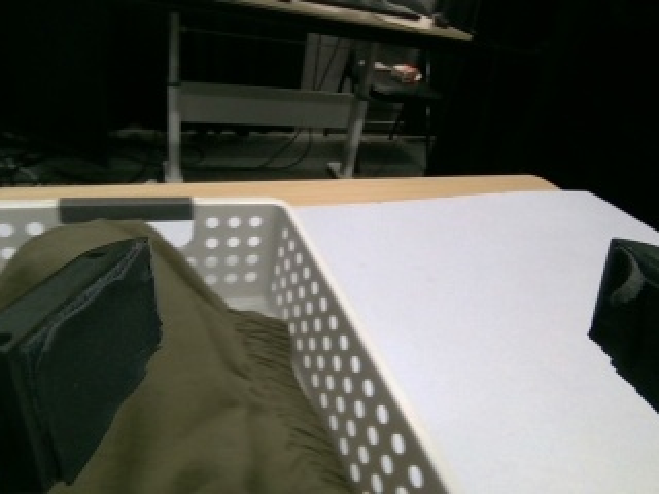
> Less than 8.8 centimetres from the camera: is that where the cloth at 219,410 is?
no
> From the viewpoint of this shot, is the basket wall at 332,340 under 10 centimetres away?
no
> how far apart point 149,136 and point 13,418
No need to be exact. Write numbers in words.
two hundred thirty centimetres
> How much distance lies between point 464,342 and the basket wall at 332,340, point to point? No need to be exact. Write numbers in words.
fourteen centimetres
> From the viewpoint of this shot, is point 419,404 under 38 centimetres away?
yes
